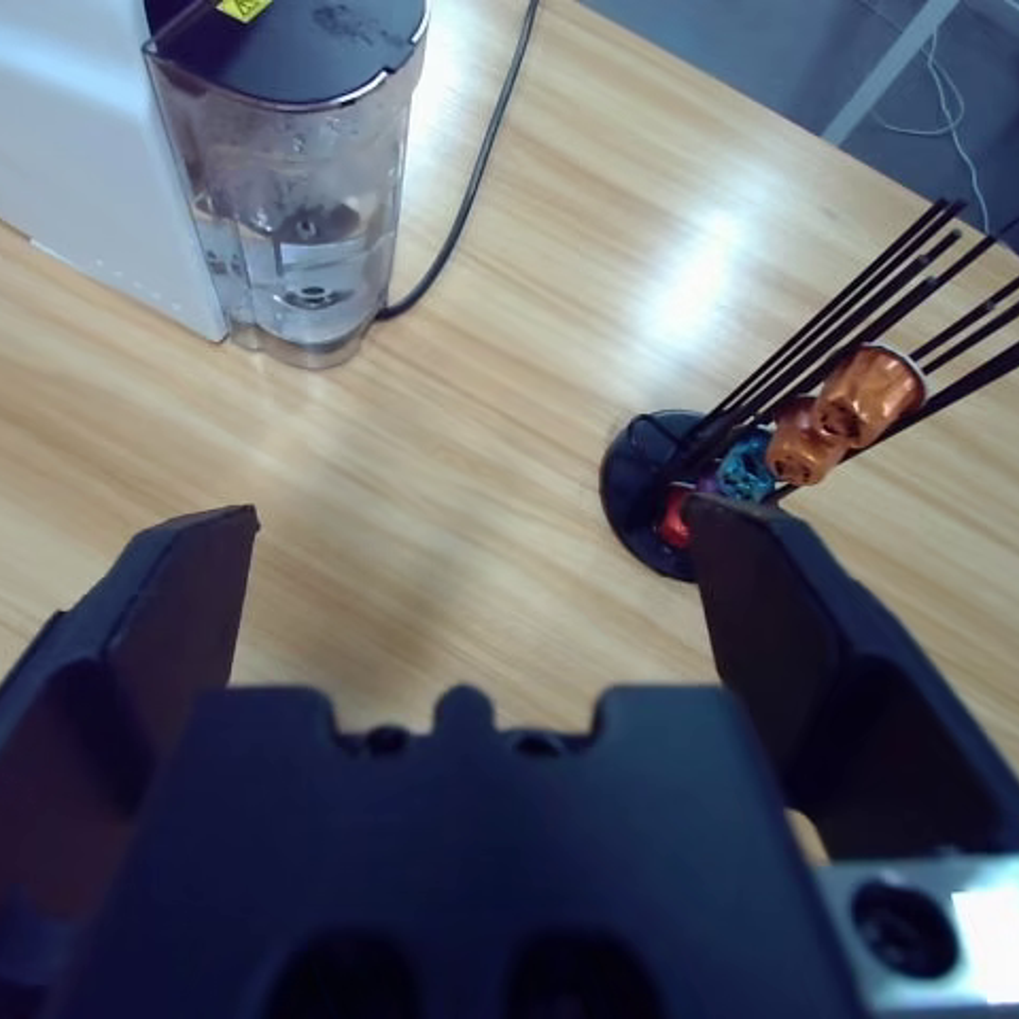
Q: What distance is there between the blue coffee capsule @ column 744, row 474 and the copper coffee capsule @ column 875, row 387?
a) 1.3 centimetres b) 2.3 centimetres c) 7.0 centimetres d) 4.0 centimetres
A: c)
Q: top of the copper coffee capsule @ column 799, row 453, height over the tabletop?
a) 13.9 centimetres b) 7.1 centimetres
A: a)
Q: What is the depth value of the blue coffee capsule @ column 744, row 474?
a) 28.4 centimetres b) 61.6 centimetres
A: a)
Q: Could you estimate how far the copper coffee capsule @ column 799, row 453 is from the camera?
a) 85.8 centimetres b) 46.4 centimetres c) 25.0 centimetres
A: c)
